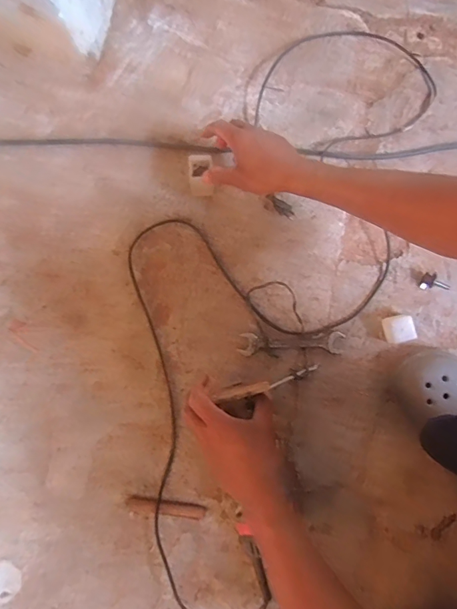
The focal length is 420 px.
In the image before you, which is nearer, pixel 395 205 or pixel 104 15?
pixel 395 205

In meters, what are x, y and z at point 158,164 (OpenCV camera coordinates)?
(-0.109, -0.222, 0.645)

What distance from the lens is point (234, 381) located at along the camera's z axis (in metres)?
0.603

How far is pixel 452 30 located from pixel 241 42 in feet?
1.185

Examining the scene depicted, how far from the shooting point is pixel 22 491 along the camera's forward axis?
601mm

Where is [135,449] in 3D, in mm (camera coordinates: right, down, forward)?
(-127, 198, 603)

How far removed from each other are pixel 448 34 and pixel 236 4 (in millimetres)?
362

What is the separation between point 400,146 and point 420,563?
1.928 ft

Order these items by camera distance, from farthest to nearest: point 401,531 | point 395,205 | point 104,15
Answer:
point 104,15 > point 401,531 > point 395,205

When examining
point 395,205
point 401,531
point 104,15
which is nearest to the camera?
point 395,205

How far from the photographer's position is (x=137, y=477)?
0.602 meters

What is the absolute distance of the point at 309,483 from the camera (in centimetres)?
58.8

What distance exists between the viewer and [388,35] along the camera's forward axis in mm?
665

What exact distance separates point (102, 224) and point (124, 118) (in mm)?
176

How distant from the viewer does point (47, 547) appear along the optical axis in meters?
0.598

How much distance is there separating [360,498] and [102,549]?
1.161 feet

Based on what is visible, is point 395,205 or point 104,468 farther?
point 104,468

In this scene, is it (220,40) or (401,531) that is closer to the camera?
(401,531)

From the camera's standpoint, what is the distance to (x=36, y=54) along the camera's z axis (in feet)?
2.011

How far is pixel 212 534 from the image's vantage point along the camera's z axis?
1.941 feet

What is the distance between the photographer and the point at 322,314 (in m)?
0.616

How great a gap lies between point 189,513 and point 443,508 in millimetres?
342

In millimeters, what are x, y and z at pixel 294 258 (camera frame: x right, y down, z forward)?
(101, -72, 621)
